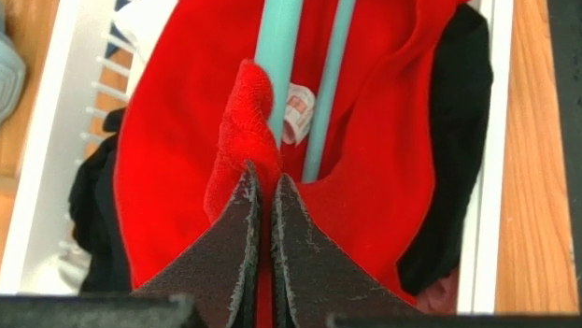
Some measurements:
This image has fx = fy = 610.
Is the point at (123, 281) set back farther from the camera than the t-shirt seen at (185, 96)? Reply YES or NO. YES
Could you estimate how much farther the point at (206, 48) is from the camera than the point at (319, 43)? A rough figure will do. 68 millimetres
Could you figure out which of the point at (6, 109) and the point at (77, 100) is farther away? the point at (6, 109)
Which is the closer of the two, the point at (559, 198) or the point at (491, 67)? the point at (491, 67)
